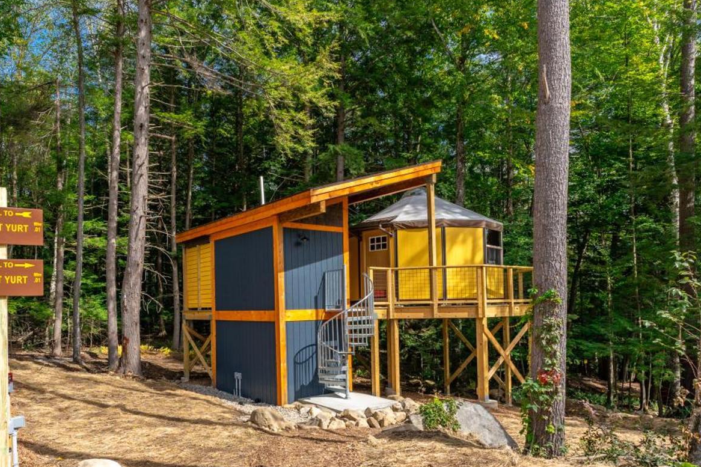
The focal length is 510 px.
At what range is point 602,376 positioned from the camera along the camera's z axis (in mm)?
21655

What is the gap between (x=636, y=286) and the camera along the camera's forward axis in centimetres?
1506

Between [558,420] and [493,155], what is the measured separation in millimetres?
15960

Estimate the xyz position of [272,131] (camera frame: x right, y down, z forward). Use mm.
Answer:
(-3100, -3753, 19624)

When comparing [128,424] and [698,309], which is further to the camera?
[128,424]

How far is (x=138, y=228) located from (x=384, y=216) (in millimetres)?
6407

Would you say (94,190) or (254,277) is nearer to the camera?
(254,277)

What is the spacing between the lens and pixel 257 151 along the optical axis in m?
21.5

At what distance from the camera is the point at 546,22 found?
608 centimetres

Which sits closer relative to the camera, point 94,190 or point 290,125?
point 290,125

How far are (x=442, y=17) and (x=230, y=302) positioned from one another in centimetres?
1270

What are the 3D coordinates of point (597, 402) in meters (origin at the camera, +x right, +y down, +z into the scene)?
(6.95, 4.96, 15.61)

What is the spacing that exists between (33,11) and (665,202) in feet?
60.4

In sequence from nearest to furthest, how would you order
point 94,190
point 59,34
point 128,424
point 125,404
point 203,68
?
1. point 128,424
2. point 125,404
3. point 203,68
4. point 59,34
5. point 94,190

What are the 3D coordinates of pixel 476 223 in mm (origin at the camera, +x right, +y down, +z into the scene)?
(3082, -170, 13932)

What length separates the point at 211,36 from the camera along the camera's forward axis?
12383 millimetres

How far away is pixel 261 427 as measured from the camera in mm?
6883

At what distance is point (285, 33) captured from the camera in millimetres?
19379

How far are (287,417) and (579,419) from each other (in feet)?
19.8

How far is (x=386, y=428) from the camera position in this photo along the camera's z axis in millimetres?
6968

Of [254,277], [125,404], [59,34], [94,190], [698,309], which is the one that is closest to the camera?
[698,309]

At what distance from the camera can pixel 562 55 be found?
6.03 meters

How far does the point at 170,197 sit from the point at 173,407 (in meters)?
9.51
